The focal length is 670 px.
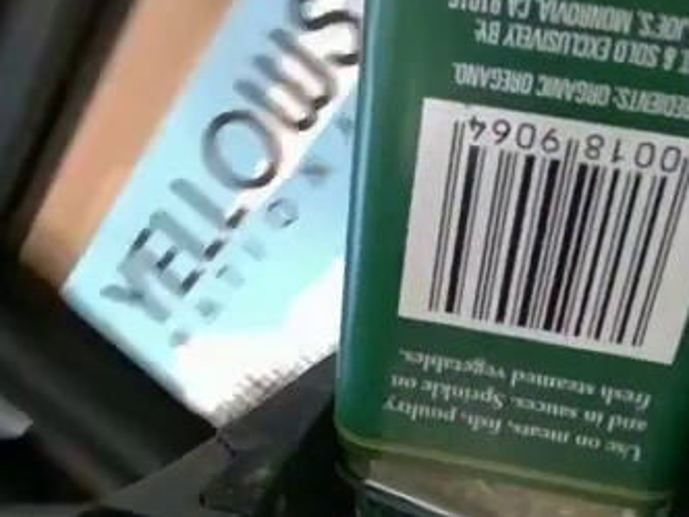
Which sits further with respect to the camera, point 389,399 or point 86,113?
point 86,113

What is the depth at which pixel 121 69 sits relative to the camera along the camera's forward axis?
0.132 meters

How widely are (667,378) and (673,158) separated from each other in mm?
24

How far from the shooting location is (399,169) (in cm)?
6.6

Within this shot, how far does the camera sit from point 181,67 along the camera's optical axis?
126 millimetres

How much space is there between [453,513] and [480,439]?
0.034 ft

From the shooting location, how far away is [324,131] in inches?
4.63

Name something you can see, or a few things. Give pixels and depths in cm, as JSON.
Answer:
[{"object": "green jar", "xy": [598, 192], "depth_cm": 6.1}]

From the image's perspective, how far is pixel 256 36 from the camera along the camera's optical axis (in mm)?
116

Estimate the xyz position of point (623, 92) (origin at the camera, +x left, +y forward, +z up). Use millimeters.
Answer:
(-25, 58, 15)

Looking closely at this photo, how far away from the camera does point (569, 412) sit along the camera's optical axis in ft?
0.231

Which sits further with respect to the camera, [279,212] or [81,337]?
[81,337]

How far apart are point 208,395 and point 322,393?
7.3 centimetres

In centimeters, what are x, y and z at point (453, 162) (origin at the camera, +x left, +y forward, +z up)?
(-1.1, 6.4, 0.9)

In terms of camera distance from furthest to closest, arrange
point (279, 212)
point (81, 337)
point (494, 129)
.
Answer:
point (81, 337) → point (279, 212) → point (494, 129)

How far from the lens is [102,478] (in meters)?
0.161

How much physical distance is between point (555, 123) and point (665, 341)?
0.026 metres

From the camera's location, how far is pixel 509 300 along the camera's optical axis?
0.222ft
